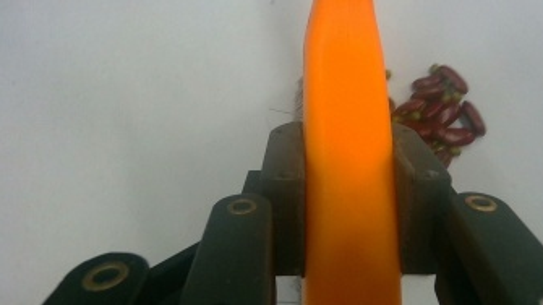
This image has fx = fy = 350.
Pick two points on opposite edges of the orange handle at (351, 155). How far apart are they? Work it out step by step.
Actual size ≈ 2.1 cm
Opposite edges: (307, 155), (391, 155)
Size in pixels = 391 - 307 = 84 px
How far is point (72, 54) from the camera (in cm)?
18.5
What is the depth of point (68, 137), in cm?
17.1
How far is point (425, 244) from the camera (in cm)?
7.9
